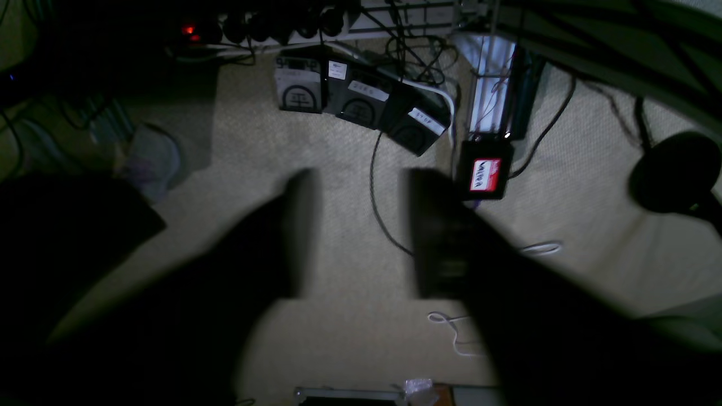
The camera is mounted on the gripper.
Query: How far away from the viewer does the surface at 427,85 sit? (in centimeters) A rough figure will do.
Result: 61 centimeters.
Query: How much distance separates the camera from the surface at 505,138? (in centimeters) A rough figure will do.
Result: 59 centimeters.
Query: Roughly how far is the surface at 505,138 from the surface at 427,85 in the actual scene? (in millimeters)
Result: 184 millimeters.
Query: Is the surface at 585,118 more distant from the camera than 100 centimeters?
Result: Nope.
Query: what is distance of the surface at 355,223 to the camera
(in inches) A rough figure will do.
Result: 32 inches.
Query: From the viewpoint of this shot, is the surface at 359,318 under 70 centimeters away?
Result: Nope.
